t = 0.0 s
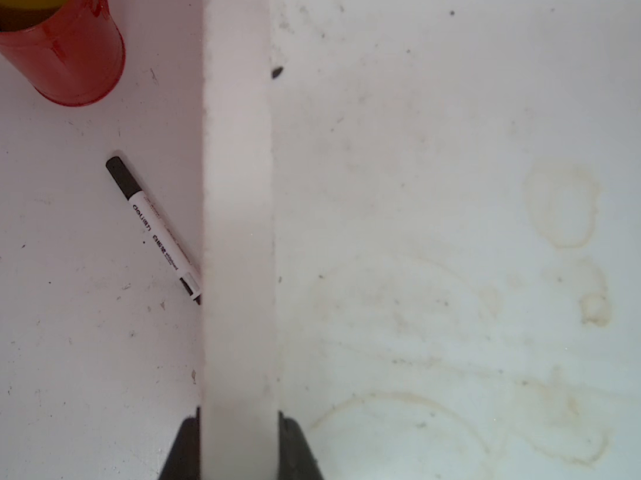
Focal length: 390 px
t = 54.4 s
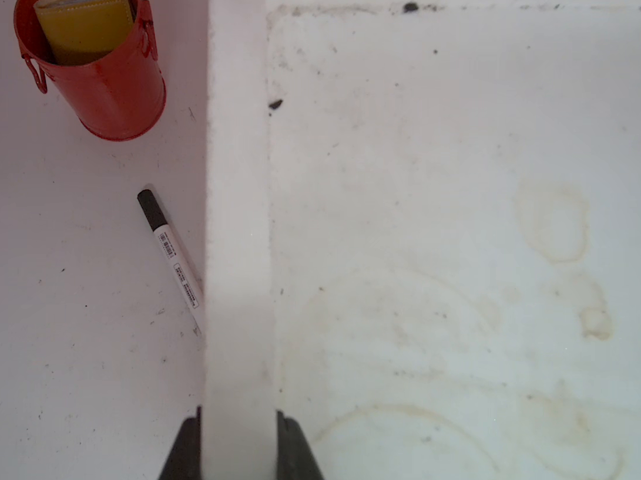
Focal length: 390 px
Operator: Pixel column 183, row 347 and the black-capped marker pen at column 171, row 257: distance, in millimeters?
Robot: About 73 millimeters.
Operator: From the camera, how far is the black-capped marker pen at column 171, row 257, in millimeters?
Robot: It's 328 millimeters away.
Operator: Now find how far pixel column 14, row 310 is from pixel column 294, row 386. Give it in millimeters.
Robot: Around 321 millimeters, point to point.
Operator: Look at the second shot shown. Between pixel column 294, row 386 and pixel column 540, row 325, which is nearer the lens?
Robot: Pixel column 294, row 386 is in front.
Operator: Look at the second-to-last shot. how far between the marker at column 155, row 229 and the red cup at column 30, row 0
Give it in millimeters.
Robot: It's about 184 millimeters.
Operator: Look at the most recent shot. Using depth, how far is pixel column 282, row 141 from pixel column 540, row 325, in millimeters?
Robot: About 91 millimeters, straight-line.
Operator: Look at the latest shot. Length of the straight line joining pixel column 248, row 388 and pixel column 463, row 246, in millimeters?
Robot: Close to 80 millimeters.
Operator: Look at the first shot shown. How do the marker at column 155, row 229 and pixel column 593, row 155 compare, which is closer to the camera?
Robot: That would be pixel column 593, row 155.
